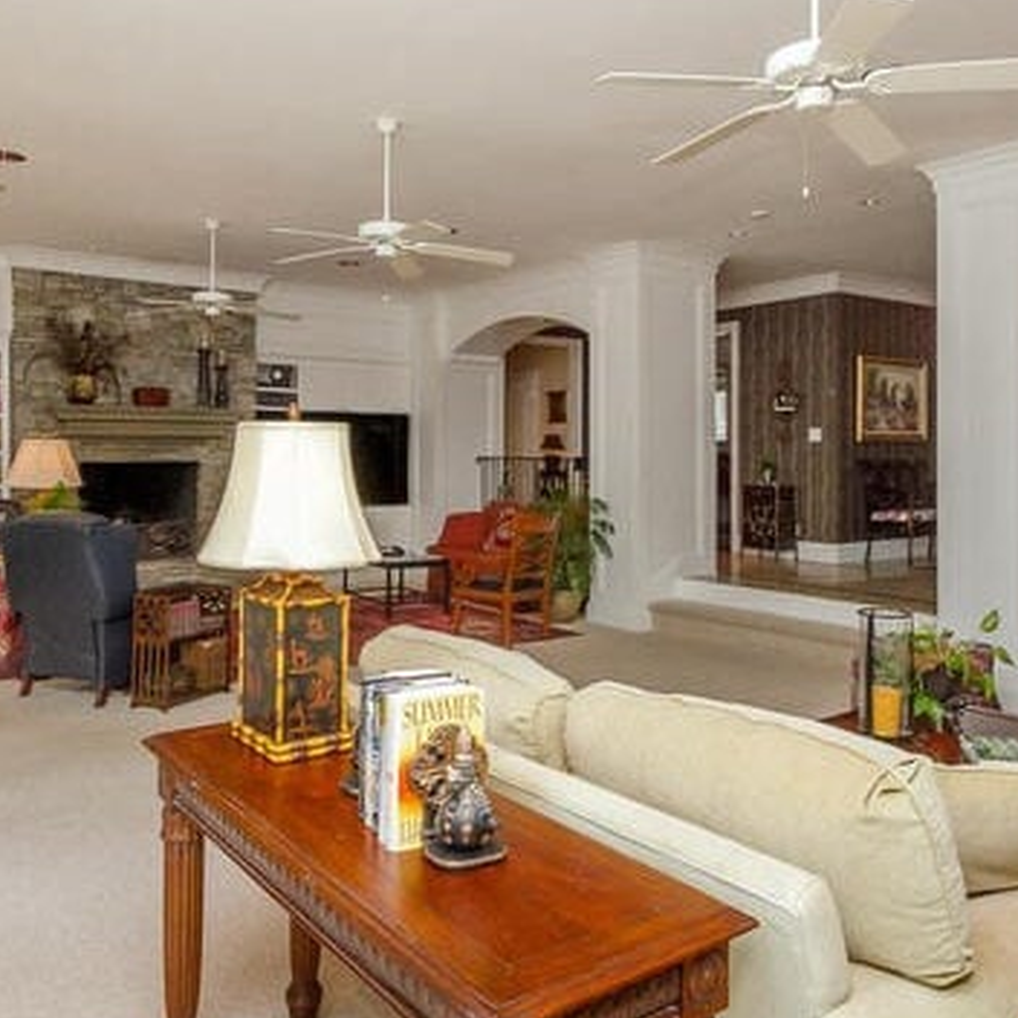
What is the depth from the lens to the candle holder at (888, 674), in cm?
299.8
